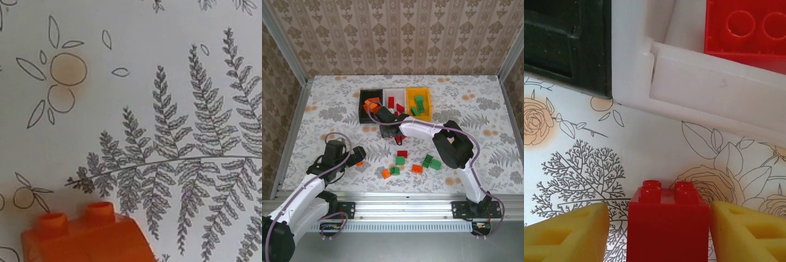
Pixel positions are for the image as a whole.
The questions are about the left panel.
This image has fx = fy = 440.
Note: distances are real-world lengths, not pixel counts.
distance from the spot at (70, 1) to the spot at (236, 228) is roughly 10.9 centimetres
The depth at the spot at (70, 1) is 14.5 centimetres.
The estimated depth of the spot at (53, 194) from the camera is 14.2 centimetres.
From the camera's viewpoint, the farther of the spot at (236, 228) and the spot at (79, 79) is the spot at (236, 228).
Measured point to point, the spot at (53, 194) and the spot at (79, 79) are 3.8 centimetres apart.
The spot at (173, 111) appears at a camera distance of 16.5 centimetres.
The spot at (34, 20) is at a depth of 13.8 centimetres.
